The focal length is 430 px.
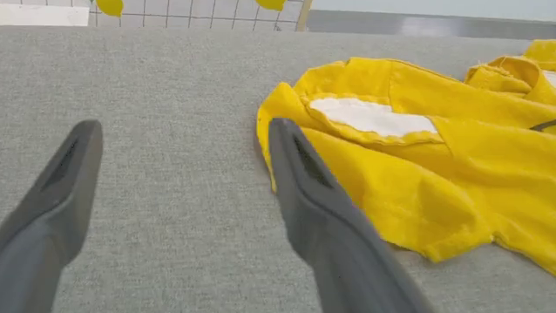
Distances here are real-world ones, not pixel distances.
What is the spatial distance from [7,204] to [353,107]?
0.675 ft

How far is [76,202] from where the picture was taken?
0.267ft

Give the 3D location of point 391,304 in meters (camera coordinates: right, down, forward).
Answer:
(0.016, 0.021, 0.071)

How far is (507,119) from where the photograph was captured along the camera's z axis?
12.39 inches

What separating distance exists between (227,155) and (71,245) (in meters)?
0.164

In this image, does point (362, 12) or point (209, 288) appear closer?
point (209, 288)

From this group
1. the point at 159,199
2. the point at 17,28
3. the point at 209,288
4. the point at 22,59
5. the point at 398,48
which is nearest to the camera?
the point at 209,288

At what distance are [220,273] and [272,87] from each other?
0.155m

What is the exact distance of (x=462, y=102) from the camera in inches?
12.23

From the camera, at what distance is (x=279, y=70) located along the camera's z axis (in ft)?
1.086

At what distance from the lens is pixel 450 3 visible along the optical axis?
127.3cm

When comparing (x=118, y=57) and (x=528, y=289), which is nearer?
(x=528, y=289)

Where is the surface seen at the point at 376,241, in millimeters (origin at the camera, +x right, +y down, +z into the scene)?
(16, 14, 82)

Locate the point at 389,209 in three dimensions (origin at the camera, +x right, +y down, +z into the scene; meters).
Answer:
(0.049, 0.023, 0.219)

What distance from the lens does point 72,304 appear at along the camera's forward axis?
6.42 inches

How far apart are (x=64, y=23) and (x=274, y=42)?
0.534m

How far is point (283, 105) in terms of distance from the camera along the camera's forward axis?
0.875ft

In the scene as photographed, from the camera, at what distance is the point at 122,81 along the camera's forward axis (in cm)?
27.4

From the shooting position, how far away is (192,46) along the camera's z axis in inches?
13.26

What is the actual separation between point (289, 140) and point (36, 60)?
0.823ft

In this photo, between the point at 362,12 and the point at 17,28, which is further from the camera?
the point at 362,12

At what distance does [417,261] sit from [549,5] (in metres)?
1.445

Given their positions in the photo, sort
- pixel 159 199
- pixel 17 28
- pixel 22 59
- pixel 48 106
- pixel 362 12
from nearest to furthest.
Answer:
pixel 159 199 → pixel 48 106 → pixel 22 59 → pixel 17 28 → pixel 362 12
